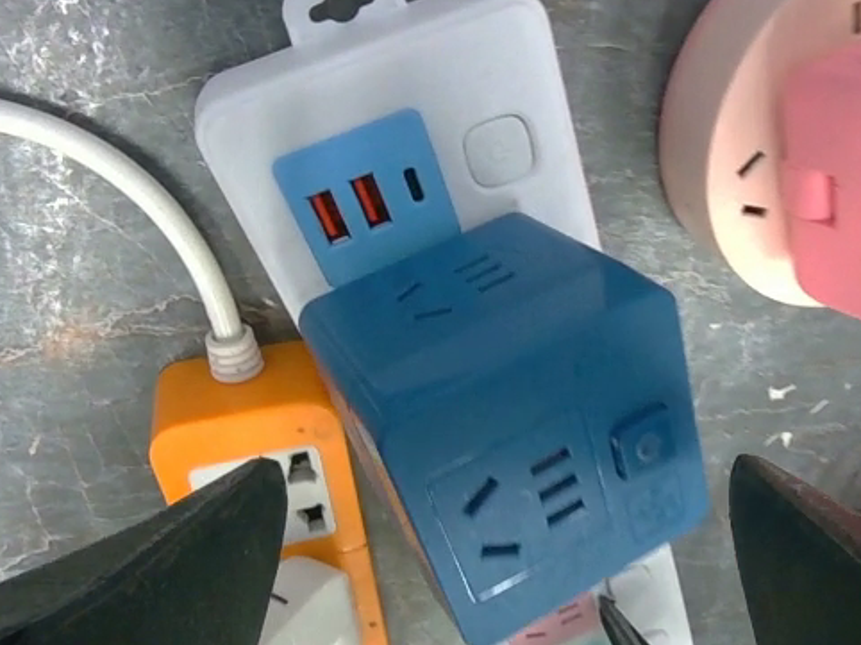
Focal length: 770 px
1. Would the gripper come within 0.049 meters of the blue cube plug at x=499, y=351 if it went straight ahead?
yes
2. Which way does the orange socket block at x=267, y=417 need to move, left or right, to be horizontally centred in the photo?
right
3. Measured from the camera, is the blue cube plug farther or closer than the orange socket block at x=267, y=417?
closer
4. Looking from the white power strip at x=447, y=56 in the image, is the orange socket block at x=267, y=417 up or down?
down
5. For the white power strip to come in line with the fixed gripper, does it have to move right?
yes
